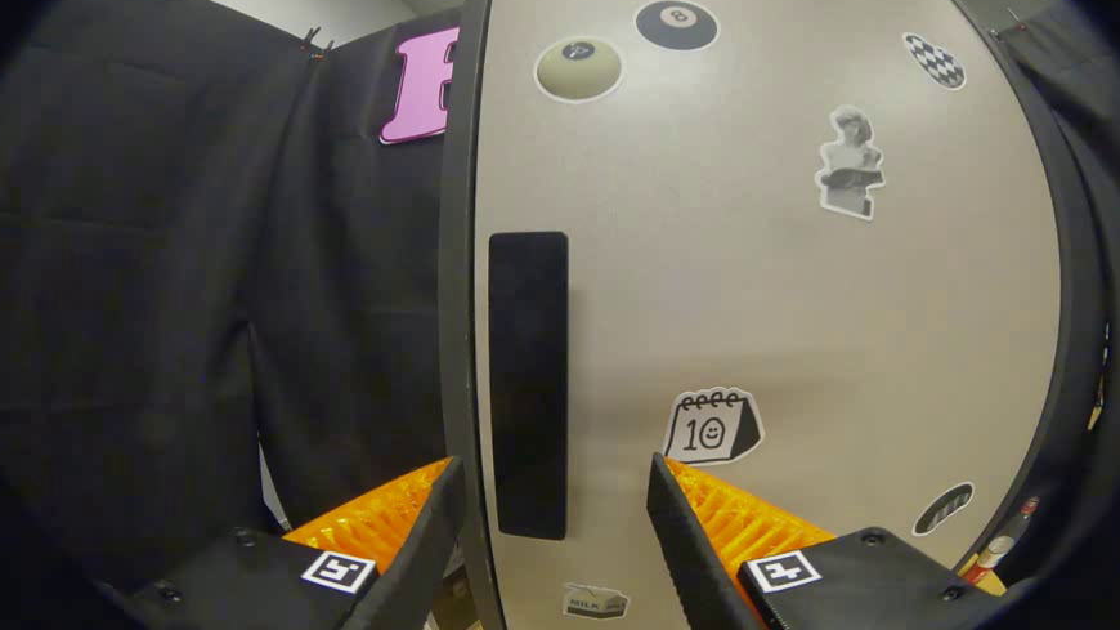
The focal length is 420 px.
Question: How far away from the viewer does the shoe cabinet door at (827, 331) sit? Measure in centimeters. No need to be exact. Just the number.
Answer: 16

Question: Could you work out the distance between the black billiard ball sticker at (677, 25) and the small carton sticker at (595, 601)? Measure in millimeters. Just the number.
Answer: 373

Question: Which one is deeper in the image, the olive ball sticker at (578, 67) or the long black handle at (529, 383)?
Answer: olive ball sticker

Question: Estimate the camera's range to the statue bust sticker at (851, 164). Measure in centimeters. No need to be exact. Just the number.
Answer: 15

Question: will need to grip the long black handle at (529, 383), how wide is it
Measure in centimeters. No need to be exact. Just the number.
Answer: 3

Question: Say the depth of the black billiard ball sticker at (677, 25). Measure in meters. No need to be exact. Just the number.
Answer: 0.17

